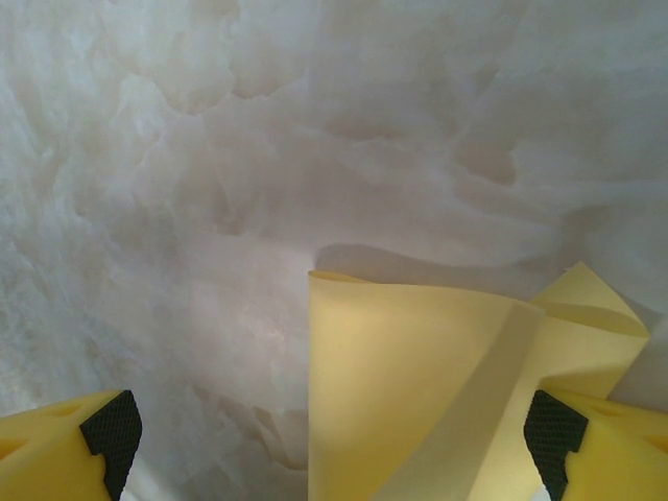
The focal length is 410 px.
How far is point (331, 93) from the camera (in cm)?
10.7
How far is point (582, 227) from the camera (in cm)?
8.1
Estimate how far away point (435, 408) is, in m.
0.104
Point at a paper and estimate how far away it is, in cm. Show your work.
Pixel: (425, 378)
Edges: (309, 382), (616, 382)
Apparent size = 616 − 309 = 307 px
Real size ≈ 8.0 cm
Depth = focal length × real size ÷ apparent size = 410 × 8.0 ÷ 307 = 10.7 cm
